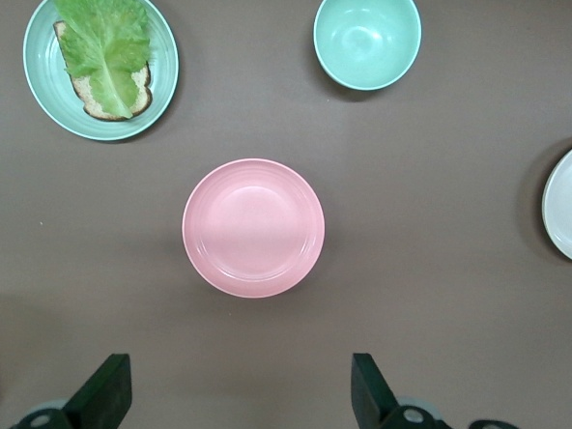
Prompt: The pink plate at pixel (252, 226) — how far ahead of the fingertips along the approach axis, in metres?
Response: 0.385 m.

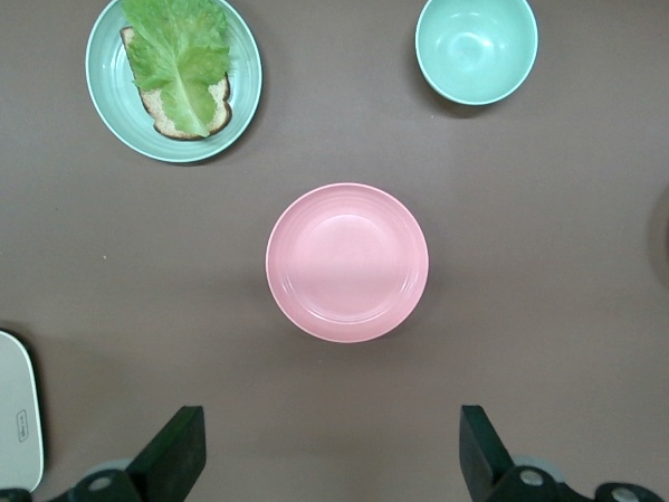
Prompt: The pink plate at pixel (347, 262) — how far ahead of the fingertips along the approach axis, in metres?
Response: 0.391 m.

